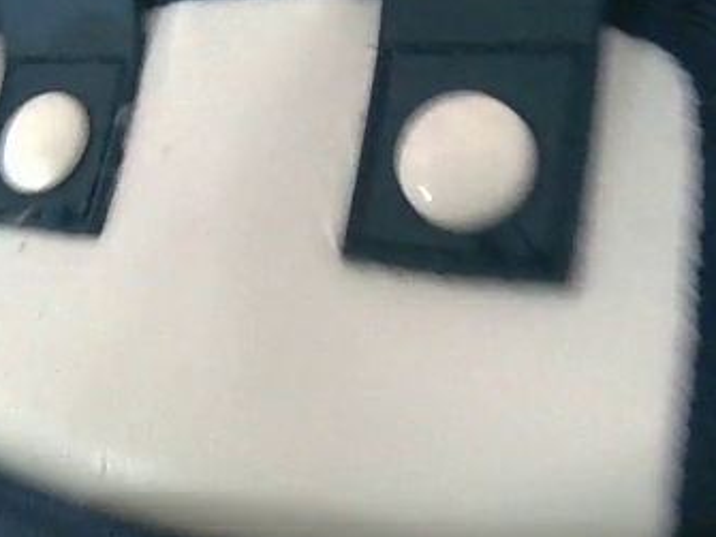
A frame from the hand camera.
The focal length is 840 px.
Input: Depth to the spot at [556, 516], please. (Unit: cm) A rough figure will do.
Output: About 8 cm.
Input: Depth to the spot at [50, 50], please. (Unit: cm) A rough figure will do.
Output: About 12 cm.
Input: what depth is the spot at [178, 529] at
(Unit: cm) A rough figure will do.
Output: About 10 cm.
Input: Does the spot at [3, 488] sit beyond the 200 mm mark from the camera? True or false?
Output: False.
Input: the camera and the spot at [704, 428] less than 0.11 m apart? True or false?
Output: True.
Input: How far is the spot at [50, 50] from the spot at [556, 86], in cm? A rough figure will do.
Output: About 7 cm.
